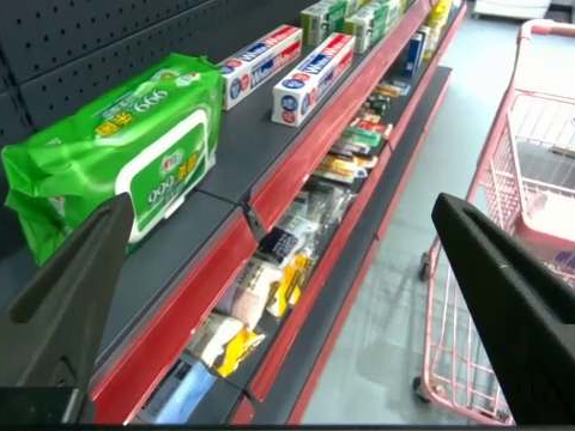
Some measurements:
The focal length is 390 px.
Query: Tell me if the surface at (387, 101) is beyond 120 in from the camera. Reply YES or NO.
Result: NO
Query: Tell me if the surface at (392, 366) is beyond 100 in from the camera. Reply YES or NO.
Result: NO
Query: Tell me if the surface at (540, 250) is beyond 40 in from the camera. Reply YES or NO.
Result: NO
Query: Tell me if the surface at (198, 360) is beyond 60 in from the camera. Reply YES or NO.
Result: NO
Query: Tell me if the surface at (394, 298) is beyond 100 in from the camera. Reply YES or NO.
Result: NO
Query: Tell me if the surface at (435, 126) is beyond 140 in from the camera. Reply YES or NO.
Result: NO
